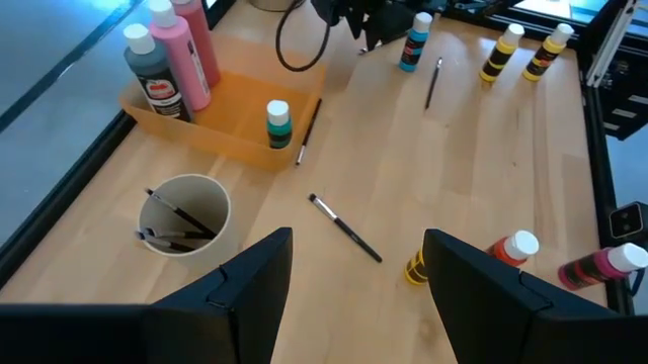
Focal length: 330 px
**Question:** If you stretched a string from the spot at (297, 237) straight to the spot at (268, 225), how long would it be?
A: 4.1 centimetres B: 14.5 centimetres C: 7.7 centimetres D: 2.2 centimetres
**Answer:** A

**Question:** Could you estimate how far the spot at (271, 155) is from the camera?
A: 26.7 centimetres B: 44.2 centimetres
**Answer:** B

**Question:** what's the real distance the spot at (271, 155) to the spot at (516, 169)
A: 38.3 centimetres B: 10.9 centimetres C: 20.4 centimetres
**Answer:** A

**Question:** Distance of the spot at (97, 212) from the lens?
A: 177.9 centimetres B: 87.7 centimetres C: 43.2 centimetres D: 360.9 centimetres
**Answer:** C

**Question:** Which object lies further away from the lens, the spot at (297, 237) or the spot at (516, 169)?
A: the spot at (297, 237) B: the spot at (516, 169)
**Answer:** B

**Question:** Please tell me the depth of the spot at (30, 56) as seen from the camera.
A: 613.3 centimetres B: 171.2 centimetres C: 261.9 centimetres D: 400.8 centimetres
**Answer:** B

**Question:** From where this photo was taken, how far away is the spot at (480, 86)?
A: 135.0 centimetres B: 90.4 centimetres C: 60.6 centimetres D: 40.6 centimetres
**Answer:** C

